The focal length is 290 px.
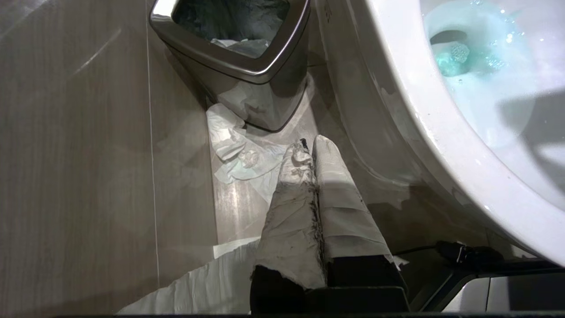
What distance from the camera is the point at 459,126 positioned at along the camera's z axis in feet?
0.91

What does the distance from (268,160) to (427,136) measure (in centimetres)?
49.2

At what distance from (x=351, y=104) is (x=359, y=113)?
0.03 metres

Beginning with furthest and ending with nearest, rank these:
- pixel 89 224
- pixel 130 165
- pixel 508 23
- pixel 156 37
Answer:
1. pixel 156 37
2. pixel 508 23
3. pixel 130 165
4. pixel 89 224

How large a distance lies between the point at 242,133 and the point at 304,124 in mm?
169

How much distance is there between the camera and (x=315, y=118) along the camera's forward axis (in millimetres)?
767

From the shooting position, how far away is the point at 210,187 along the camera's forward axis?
2.335ft

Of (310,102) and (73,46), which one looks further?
(310,102)

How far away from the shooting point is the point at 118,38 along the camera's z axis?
0.40 metres

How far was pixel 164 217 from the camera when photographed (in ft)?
1.53

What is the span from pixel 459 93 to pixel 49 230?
1.881 ft

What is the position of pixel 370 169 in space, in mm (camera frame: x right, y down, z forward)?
(223, 17, 732)

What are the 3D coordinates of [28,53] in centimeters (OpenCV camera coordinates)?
(-22.9, -9.8, 25.7)

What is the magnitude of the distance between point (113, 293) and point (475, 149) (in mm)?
411

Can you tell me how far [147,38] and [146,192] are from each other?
264mm

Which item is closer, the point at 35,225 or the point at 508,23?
the point at 35,225

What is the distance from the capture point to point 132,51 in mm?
432

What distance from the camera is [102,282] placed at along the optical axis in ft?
1.01

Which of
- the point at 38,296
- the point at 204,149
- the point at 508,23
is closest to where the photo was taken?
the point at 38,296

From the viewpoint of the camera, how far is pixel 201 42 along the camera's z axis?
454 millimetres

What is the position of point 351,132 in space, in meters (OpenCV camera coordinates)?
(0.178, -0.078, 0.747)

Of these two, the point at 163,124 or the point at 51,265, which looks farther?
the point at 163,124

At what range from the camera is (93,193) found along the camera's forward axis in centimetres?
31.4
